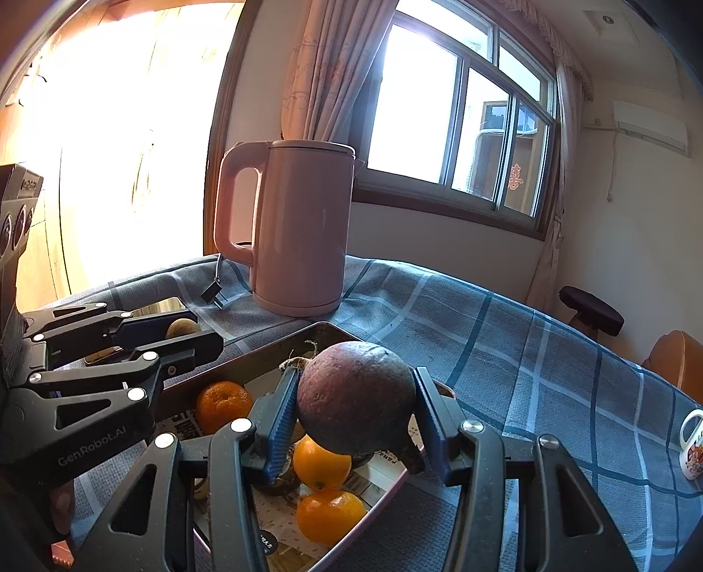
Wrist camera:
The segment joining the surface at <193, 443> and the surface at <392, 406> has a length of 6.9 cm.
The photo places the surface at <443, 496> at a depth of 15.3 cm.
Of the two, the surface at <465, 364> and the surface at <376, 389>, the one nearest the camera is the surface at <376, 389>.
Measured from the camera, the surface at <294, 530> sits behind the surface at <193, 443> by 5.2 cm.
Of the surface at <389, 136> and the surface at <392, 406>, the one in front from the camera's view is the surface at <392, 406>.
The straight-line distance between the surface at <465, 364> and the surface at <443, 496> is 17.9 cm.
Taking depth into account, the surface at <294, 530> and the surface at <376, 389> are 12.3 cm apart.
